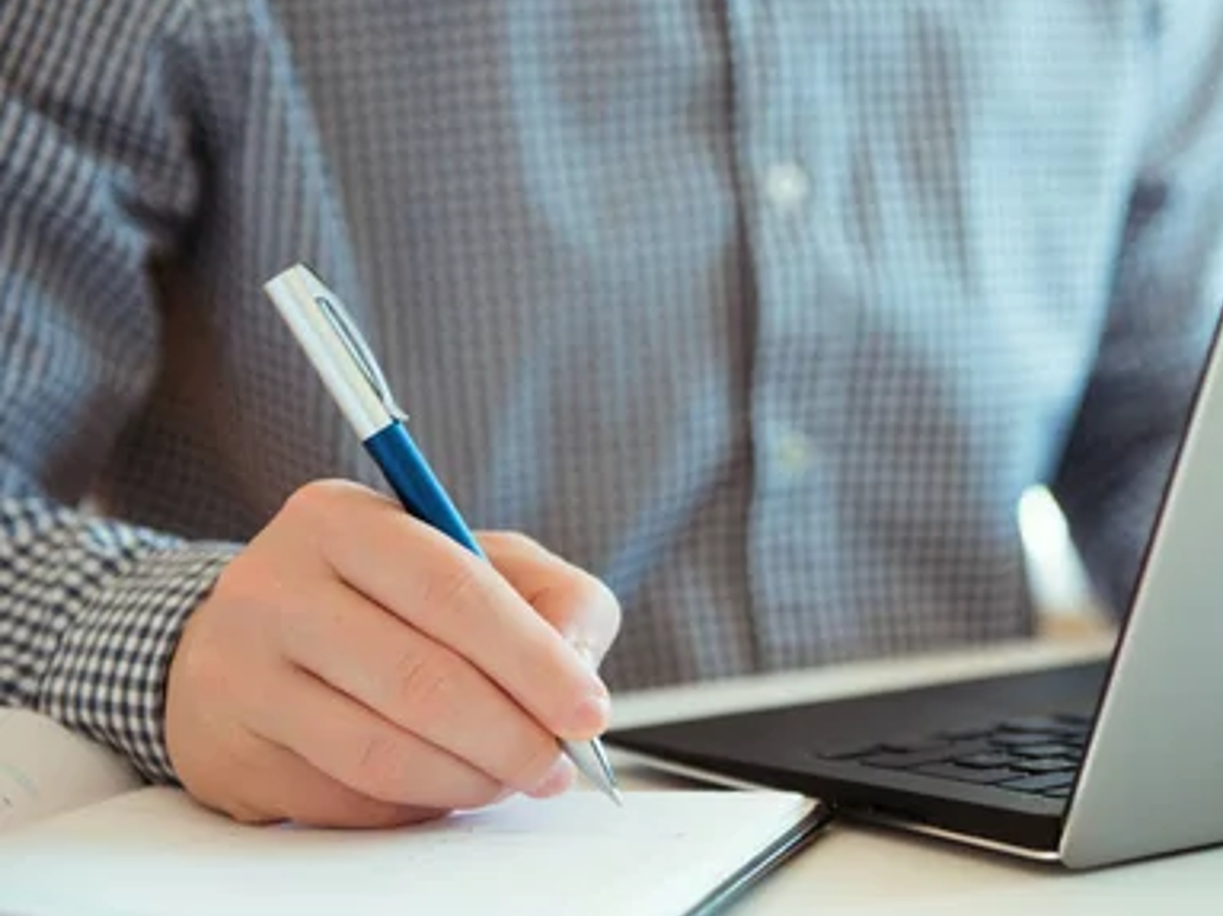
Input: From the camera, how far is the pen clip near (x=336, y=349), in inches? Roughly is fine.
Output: approx. 29 in
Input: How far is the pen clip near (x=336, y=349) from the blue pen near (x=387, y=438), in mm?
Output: approx. 21 mm
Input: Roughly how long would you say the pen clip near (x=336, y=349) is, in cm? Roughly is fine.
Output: approx. 4 cm
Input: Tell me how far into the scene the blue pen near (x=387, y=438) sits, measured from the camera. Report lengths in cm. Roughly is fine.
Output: approx. 74 cm
